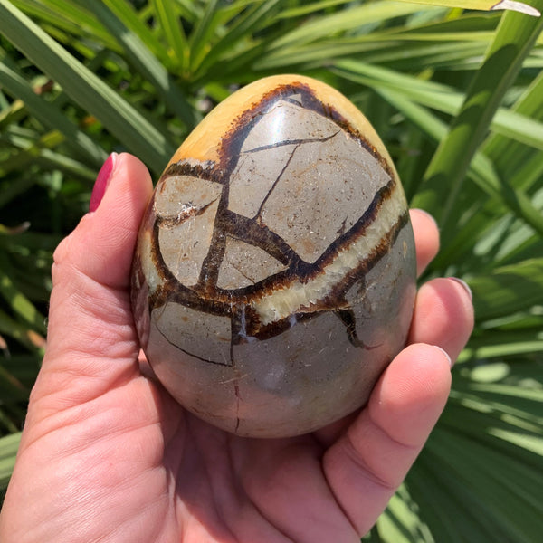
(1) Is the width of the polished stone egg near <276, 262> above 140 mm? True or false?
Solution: false
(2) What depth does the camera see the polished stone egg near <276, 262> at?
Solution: roughly 0.207 m
